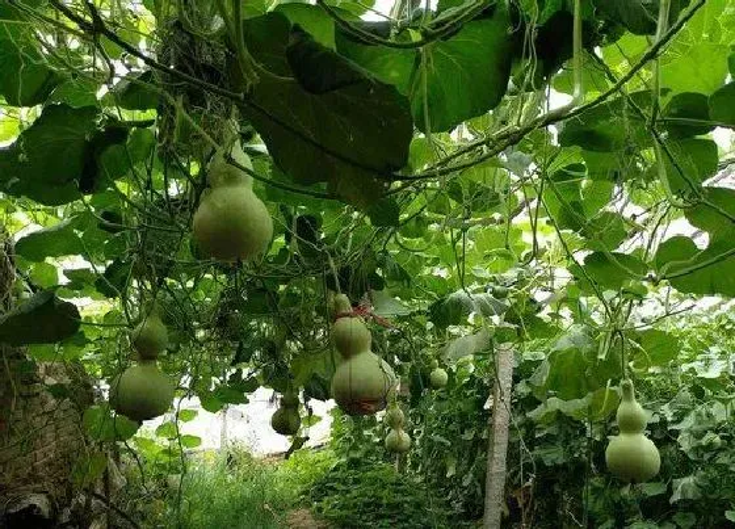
How do the spot at pixel 71,156 and the bottle gourd @ 231,213 compare, which is closer to the camera? Reply in plain English.
That's the bottle gourd @ 231,213.
How do the spot at pixel 17,57 and the spot at pixel 478,29 compare, which is closer to the camera? Reply in plain English.
That's the spot at pixel 478,29.
For this image, is the spot at pixel 194,50 less than 2m away from the camera?
no
Not the pixel distance, the real one: how far is the spot at pixel 478,29 from the bottle gourd @ 231,213 in m? Reply in plain English.
Just about 0.75m.
